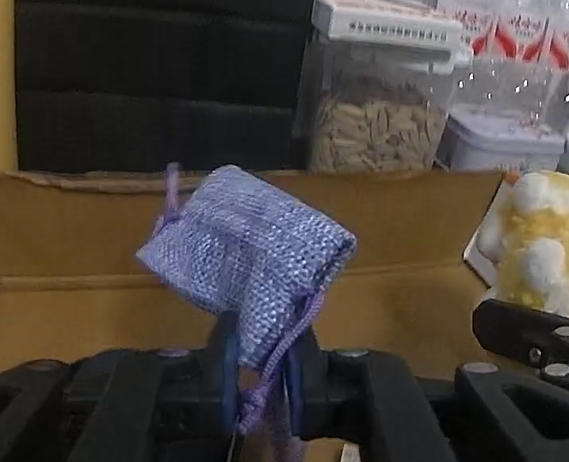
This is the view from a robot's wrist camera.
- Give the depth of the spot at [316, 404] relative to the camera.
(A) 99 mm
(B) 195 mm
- (A)
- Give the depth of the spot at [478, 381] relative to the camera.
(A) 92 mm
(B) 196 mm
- (A)
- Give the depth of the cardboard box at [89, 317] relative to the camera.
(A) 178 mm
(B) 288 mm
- (B)
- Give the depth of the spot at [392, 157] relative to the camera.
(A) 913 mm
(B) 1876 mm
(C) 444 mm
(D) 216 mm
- (C)
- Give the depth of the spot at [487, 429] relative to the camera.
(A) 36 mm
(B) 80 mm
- (B)
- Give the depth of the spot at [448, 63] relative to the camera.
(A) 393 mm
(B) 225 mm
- (A)
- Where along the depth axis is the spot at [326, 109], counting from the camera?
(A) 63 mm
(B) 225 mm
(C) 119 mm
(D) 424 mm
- (D)
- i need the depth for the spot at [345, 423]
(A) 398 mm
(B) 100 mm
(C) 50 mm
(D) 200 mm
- (B)
